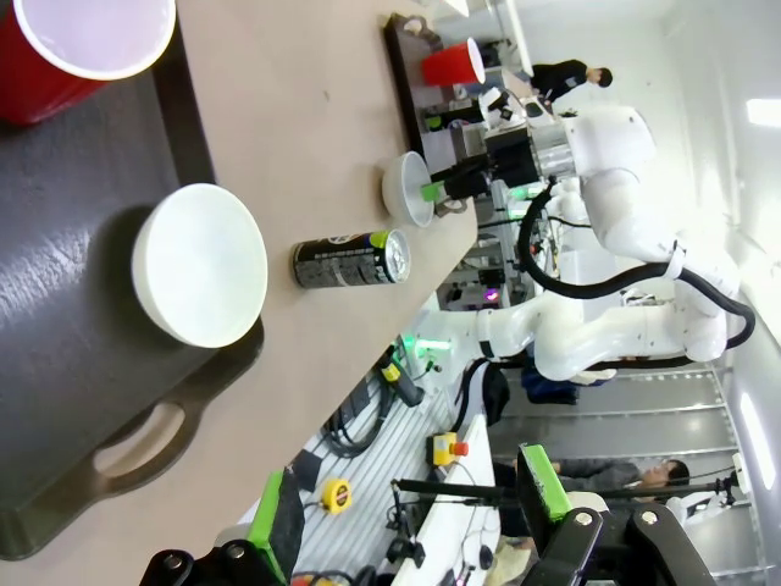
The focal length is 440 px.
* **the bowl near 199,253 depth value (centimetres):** 30.6
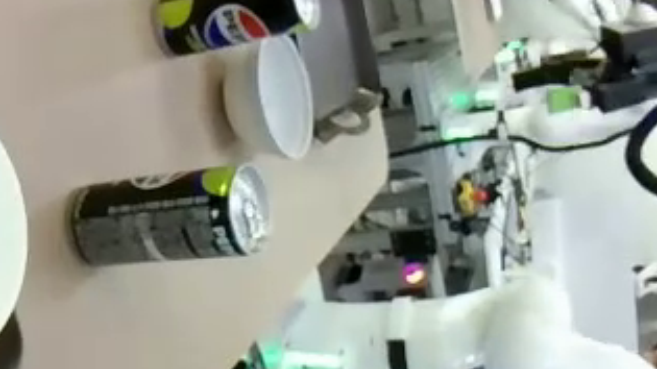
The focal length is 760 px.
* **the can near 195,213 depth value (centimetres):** 40.8
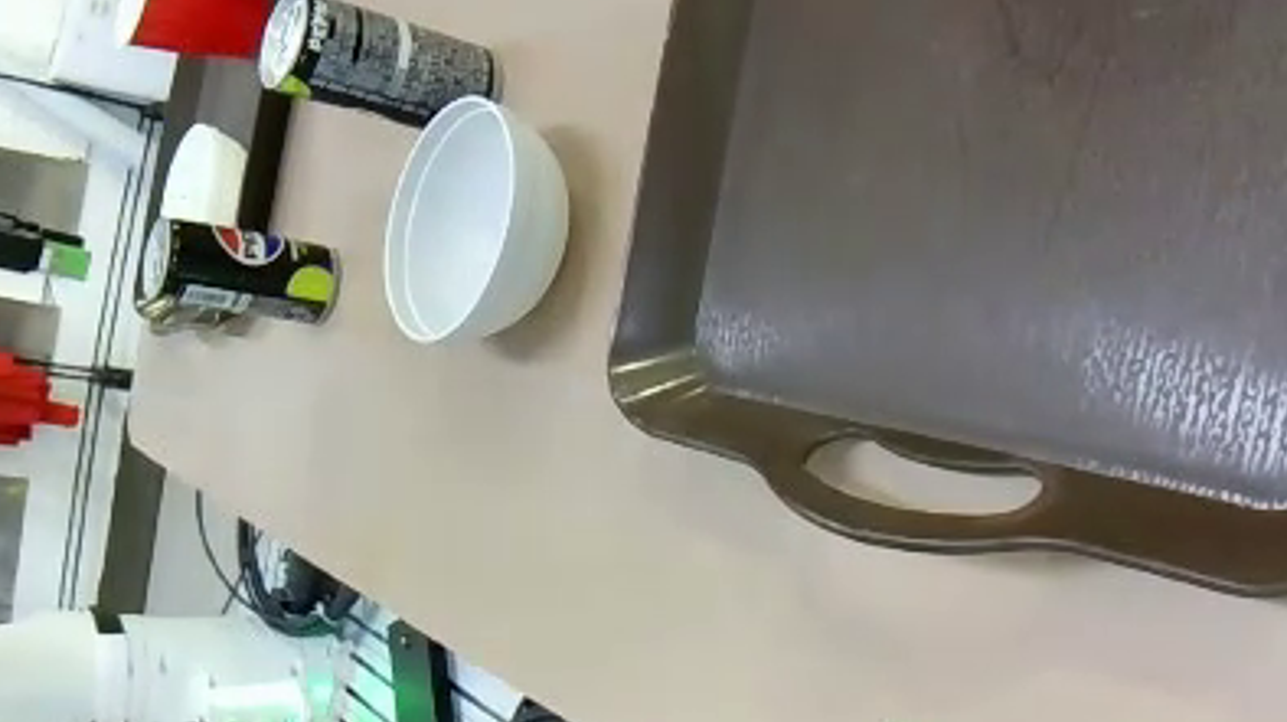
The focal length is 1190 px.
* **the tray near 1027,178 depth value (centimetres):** 32.2
